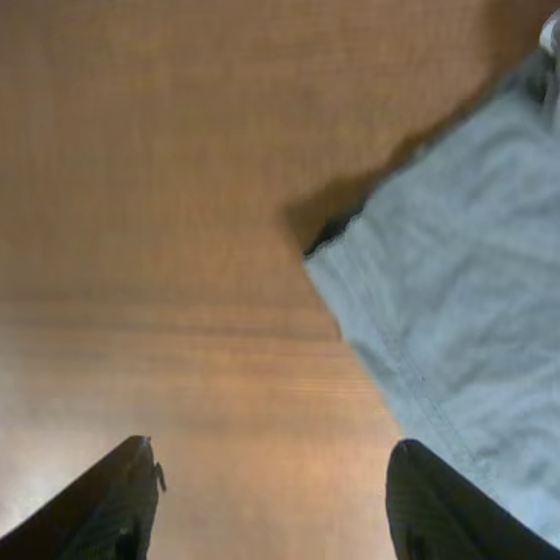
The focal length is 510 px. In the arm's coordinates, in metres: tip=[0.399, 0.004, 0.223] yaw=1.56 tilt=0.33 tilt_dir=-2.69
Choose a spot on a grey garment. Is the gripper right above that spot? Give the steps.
Grey garment: pixel (543, 277)
Going straight down, the gripper lands at: (325, 292)
Error right in the image ≈ 0.127 m
Error up in the image ≈ 0.009 m
Image right, in the arm's axes = (cos(yaw), sin(yaw)) = (cos(1.56), sin(1.56)) = (0.011, 1.000)
Image up, in the arm's axes = (-sin(yaw), cos(yaw)) = (-1.000, 0.011)
Move = error right · image right + error up · image up = 0.127 · (0.011, 1.000) + 0.009 · (-1.000, 0.011) = (-0.008, 0.127) m
New position = tip + move = (0.399, 0.004) + (-0.008, 0.127) = (0.391, 0.131) m
Distance to move = √((-0.008)² + 0.127²) = 0.127 m
Lined up (within 0.02 m)? 0.127 ≥ 0.02, so no
